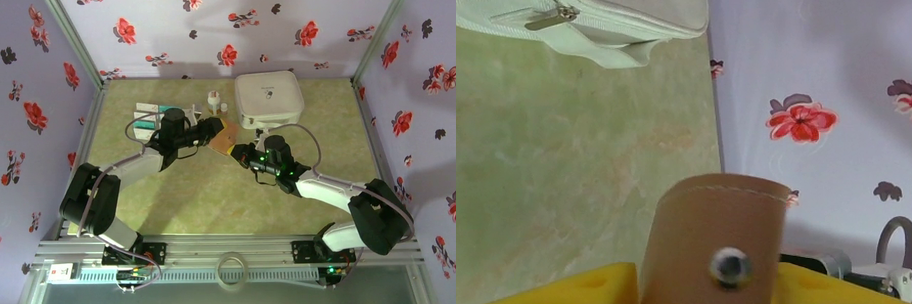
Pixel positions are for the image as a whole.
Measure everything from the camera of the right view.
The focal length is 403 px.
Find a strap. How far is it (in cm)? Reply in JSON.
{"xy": [711, 224], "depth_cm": 7.5}
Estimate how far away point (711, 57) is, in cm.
76.2
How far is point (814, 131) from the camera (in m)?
0.694
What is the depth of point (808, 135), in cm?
69.8
